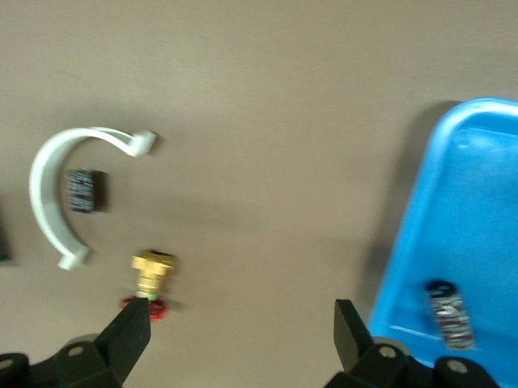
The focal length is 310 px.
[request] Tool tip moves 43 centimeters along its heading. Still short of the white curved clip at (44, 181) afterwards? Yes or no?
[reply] no
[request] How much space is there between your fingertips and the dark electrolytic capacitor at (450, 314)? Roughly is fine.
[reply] Something like 23 centimeters.
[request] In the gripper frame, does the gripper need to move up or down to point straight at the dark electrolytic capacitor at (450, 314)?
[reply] You'd move down.
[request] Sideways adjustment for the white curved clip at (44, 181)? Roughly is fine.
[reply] I'd say 24 centimeters to the left.
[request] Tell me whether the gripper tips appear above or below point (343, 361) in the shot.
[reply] The gripper tips appear above point (343, 361) in the shot.
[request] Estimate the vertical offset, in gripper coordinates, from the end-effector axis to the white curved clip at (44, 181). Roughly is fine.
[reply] It's 6 centimeters up.
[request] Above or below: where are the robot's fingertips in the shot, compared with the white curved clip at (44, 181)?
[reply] The robot's fingertips appear below the white curved clip at (44, 181) in the shot.
